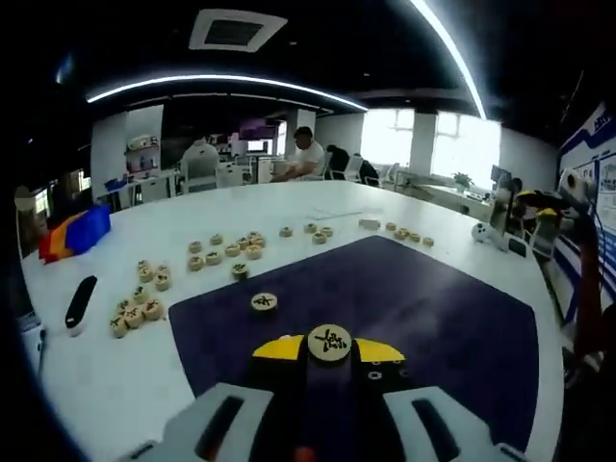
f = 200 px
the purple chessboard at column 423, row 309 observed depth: 0.7 ft
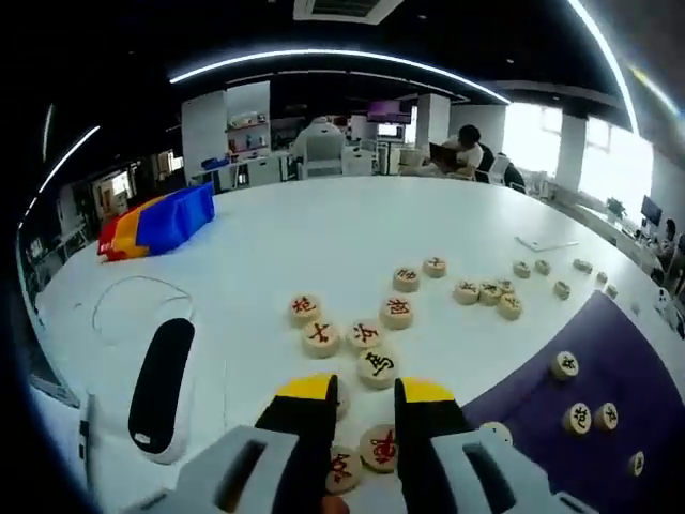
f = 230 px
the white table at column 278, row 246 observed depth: 0.9 ft
